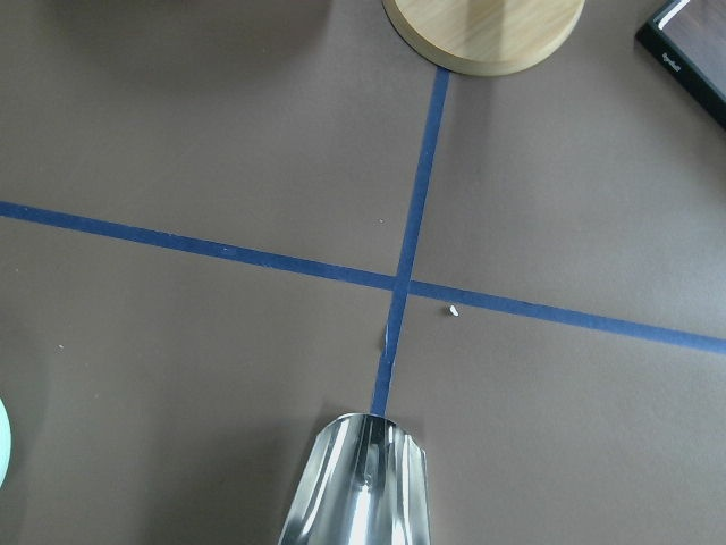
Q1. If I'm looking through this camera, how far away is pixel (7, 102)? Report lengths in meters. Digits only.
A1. 0.357

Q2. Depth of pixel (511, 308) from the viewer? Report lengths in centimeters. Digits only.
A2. 36.1

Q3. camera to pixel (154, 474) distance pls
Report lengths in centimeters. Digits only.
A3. 34.2

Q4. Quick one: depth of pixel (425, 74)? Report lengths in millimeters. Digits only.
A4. 372

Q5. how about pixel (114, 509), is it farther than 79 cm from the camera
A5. No

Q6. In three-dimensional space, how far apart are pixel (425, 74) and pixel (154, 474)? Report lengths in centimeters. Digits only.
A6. 32.8

